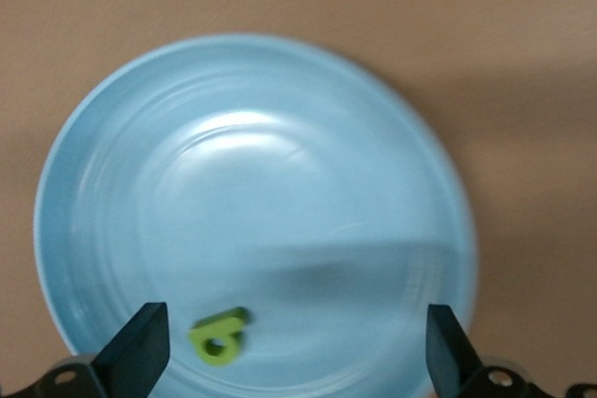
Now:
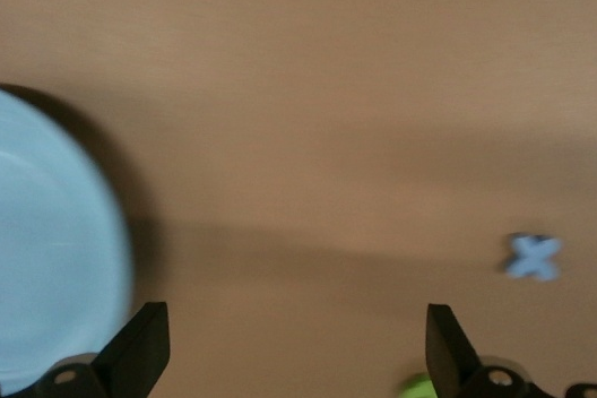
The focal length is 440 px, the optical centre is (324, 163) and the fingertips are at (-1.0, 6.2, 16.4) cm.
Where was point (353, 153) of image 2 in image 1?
out of view
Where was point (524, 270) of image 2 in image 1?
out of view
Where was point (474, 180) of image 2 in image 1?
out of view
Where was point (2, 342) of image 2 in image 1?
[289, 355]
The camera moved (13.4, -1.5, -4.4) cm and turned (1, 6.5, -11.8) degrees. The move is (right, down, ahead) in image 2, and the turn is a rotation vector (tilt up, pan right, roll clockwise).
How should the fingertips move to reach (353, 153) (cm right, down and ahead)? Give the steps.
In image 1: out of view, so can't triangulate
Estimated depth ≈ 24.3 cm
Right of the camera = (x − centre x) × depth / focal length = (353 − 324) × 24.3 / 440 = 1.6 cm
Down from the camera = (y − centre y) × depth / focal length = (153 − 163) × 24.3 / 440 = -0.6 cm
From the fingertips = (right, down, depth) − fingertips = (1.6, -0.6, 24.3) − (-1.0, 6.2, 16.4) = (2.6, -6.8, 7.9) cm
Would the fingertips close on that exact spot? no
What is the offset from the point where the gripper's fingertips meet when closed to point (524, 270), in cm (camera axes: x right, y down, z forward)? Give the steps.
In image 1: out of view, so can't triangulate
Estimated depth ≈ 24.2 cm
Right of the camera ≈ 11.1 cm
Down from the camera ≈ 6.0 cm
From the fingertips = (right, down, depth) − fingertips = (11.1, 6.0, 24.2) − (-1.0, 6.2, 16.4) = (12.1, -0.2, 7.8) cm
Would the fingertips close on that exact spot? no
